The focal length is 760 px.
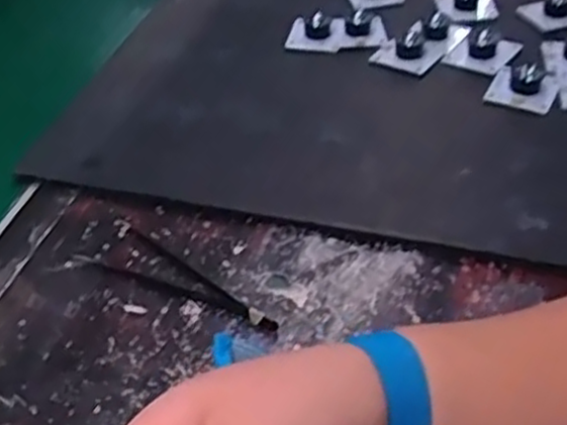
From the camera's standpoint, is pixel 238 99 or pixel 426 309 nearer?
pixel 426 309

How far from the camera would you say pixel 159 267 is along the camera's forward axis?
445mm

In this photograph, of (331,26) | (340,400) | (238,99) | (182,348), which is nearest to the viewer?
(340,400)

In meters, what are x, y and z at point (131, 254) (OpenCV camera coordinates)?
(-0.091, 0.026, 0.455)

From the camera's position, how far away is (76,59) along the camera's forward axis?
0.822 m

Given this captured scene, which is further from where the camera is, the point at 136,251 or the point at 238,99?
the point at 238,99

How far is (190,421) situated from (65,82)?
674 millimetres

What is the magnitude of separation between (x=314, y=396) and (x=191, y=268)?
0.208 m

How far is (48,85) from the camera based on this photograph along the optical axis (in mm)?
844

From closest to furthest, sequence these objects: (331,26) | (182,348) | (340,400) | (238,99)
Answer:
(340,400) → (182,348) → (238,99) → (331,26)

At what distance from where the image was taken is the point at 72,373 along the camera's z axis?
0.391 meters

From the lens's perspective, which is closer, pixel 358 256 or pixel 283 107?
pixel 358 256

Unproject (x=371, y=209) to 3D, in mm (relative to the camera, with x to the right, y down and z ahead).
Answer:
(52, -1, 466)

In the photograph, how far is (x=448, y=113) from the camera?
0.541 metres

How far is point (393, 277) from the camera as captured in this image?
0.432 metres

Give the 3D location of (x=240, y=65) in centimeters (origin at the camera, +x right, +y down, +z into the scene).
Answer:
(-3.3, -11.0, 58.0)

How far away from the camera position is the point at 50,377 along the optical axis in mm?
390

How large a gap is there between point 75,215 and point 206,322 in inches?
5.15

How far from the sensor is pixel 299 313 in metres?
0.416

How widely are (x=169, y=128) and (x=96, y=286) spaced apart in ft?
0.474

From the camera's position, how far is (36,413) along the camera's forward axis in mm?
373

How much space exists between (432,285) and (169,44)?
307 millimetres

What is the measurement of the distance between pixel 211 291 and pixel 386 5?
0.343 meters
